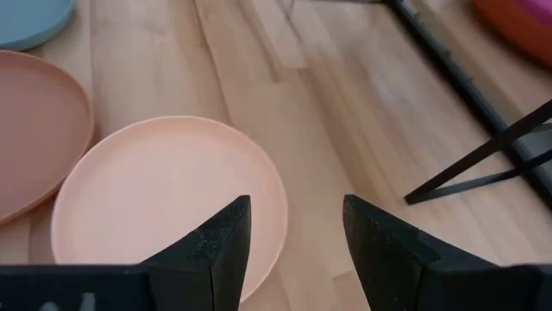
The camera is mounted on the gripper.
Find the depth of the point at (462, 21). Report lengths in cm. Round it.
26cm
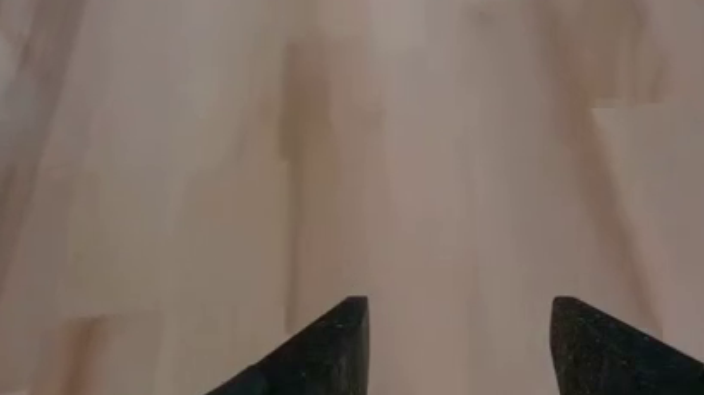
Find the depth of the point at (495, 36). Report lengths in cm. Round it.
27cm
